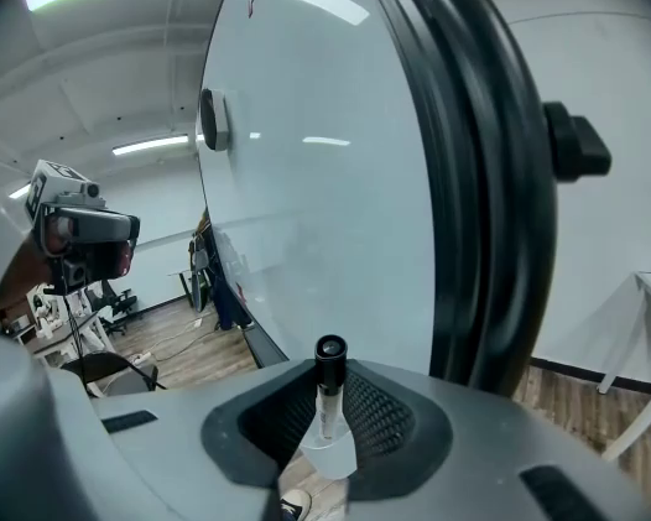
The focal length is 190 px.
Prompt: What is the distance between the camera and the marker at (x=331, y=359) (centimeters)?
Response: About 9.4 centimeters from the camera.

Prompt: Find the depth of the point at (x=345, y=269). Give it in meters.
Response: The point at (x=345, y=269) sits about 0.123 meters away.

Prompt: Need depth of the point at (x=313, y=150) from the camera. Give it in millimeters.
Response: 116 millimeters from the camera.

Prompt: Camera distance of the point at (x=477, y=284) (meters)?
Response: It's 0.055 meters away.

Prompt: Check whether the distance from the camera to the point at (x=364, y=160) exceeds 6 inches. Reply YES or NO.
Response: NO.

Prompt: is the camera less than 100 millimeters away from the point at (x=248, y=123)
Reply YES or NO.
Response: NO.

